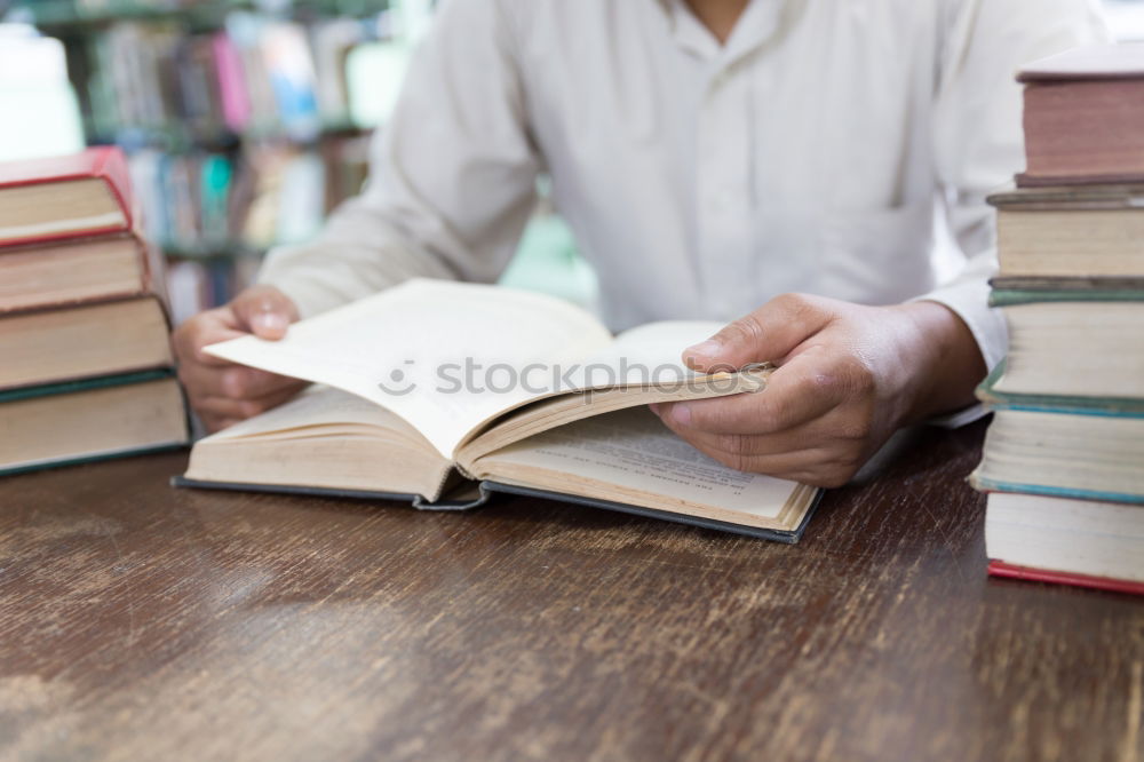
Physically, the open book near (489, 412) is about 31 centimeters in length.
